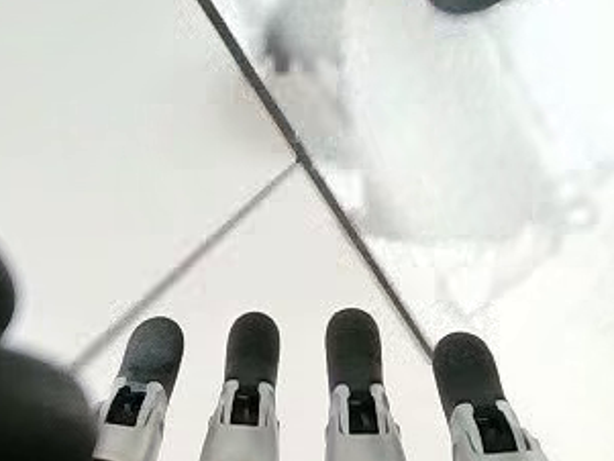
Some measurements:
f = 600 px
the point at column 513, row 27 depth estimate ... 51.6 centimetres.
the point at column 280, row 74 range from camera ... 55.7 centimetres.
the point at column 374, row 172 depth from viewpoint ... 56.4 centimetres.
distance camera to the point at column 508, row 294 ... 56.9 centimetres.
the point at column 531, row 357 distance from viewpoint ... 57.9 centimetres.
